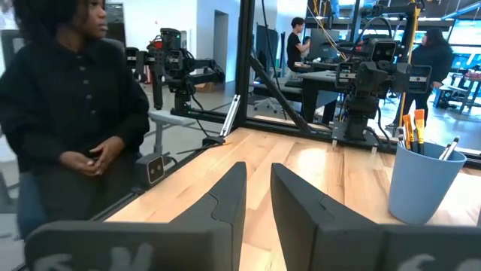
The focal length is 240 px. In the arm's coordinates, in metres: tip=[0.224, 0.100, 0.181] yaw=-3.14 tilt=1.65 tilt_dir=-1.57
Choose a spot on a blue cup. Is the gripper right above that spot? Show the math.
Blue cup: at (425, 174)
Spot straight below the gripper: below the picture
Error right in the picture ≈ 0.269 m
Error up in the picture ≈ 0.226 m
Picture right, in the arm's axes = (cos(yaw), sin(yaw)) = (cos(-3.14), sin(-3.14)) = (-1.000, -0.002)
Picture up, in the arm's axes = (-sin(yaw), cos(yaw)) = (0.002, -1.000)
Move = error right × picture right + error up × picture up = 0.269 × (-1.000, -0.002) + 0.226 × (0.002, -1.000) = (-0.269, -0.227) m
Target = tip + move = (0.224, 0.100) + (-0.269, -0.227) = (-0.045, -0.127) m
Distance to move = √((-0.269)² + (-0.227)²) = 0.352 m
Lined up (within 0.02 m)? 0.352 ≥ 0.02, so no
